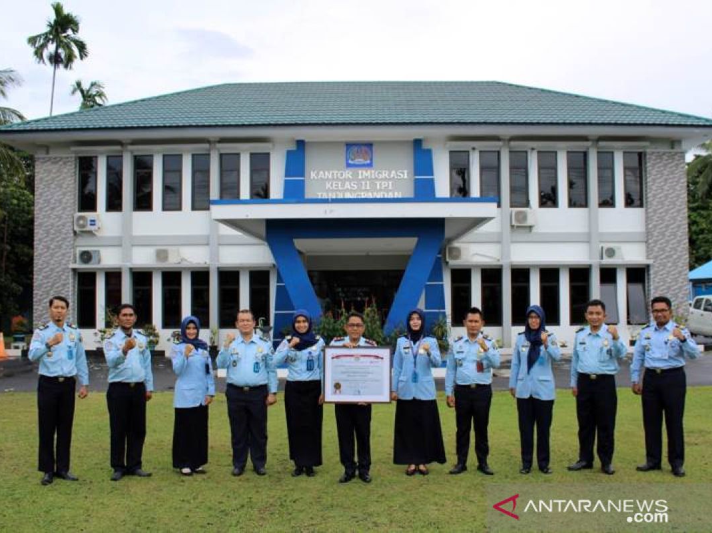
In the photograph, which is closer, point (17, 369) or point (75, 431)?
point (75, 431)

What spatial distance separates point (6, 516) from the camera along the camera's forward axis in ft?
16.1

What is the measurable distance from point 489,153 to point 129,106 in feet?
35.6

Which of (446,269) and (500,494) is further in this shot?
(446,269)

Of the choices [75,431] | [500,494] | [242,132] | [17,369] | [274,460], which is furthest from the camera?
[242,132]

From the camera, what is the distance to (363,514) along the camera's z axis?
485cm

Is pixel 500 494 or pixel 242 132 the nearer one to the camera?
pixel 500 494

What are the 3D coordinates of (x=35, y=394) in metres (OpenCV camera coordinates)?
(-5.39, 2.14, 11.06)

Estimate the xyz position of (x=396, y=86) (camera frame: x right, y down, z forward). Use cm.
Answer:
(138, -617, 2242)

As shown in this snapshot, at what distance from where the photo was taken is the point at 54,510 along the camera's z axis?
16.5 feet

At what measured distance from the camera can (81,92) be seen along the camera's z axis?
36873 millimetres

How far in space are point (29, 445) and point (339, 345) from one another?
12.9ft

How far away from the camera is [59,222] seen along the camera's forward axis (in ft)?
61.0

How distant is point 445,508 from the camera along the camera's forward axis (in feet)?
16.3

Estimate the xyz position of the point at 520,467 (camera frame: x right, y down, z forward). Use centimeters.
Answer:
(154, 188, 608)

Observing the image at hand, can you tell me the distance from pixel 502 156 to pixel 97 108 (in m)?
12.0

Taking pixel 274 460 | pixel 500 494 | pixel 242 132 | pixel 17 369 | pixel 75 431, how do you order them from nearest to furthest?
pixel 500 494 → pixel 274 460 → pixel 75 431 → pixel 17 369 → pixel 242 132

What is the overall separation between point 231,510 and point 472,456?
2630 millimetres

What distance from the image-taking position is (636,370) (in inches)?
242

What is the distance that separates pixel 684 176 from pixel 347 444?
53.5ft

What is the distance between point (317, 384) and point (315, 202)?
7.30m

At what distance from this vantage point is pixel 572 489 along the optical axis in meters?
5.36

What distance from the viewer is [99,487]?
5.64 m
